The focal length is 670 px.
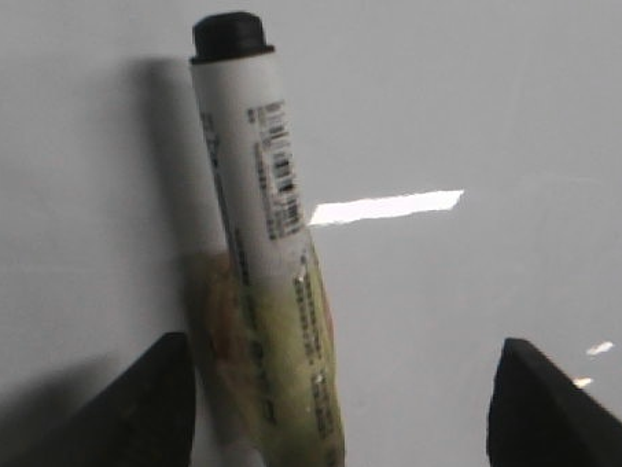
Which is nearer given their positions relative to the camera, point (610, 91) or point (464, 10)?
point (464, 10)

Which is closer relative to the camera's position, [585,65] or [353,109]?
[353,109]

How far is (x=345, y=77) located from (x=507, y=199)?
0.244ft

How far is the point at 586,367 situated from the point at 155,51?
198 millimetres

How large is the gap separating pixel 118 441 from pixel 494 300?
15.4 cm

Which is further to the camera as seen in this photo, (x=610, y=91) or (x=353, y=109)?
(x=610, y=91)

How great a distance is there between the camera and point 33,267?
0.428 feet

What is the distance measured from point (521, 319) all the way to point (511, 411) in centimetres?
12.5

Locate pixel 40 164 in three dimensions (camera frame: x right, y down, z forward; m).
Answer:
(-0.049, -0.013, 0.128)

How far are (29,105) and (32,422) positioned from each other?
0.06m

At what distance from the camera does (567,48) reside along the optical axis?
0.21 m

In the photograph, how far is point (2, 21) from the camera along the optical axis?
0.12m

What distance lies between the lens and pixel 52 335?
0.14 meters

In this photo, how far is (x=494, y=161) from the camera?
0.20 meters

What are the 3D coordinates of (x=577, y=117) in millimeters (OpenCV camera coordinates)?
(89, -39, 221)

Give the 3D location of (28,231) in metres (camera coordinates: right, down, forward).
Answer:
(-0.052, -0.001, 0.129)

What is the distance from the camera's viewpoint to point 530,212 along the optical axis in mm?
216

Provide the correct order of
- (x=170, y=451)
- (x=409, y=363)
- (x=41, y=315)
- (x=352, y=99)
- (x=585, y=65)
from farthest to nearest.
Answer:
(x=585, y=65) → (x=409, y=363) → (x=352, y=99) → (x=41, y=315) → (x=170, y=451)

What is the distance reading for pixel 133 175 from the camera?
0.14 m

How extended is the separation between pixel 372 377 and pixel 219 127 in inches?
3.67

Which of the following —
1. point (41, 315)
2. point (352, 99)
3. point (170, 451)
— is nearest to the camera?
point (170, 451)

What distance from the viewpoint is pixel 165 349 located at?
0.11 meters

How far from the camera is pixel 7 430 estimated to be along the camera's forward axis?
13.4cm
